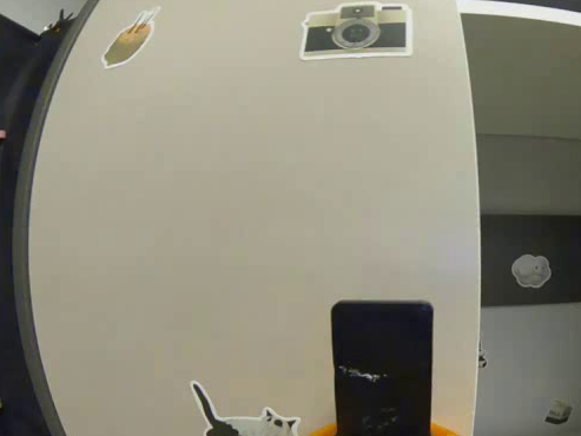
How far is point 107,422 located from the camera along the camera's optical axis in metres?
0.176

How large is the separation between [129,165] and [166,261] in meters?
0.060

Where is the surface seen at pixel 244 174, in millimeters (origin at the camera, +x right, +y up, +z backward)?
(-20, 21, -160)

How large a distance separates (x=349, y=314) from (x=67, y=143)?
20.3 cm

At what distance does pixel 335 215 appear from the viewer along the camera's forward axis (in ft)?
0.478

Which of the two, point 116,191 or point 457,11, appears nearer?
point 457,11

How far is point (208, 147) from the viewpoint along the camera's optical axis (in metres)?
0.167

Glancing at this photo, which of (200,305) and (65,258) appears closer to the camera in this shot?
(200,305)

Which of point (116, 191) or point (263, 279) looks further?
point (116, 191)

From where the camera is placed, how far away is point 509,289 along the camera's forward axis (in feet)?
1.252

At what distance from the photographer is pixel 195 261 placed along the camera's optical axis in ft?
0.533

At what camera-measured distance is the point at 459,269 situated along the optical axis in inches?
5.05

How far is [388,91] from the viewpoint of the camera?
0.479 feet

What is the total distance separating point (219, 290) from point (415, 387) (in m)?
0.093

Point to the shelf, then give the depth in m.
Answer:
[580,57], 0.190 m

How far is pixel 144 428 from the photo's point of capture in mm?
167

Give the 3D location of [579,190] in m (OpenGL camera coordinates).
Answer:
(0.351, 0.052, -0.368)
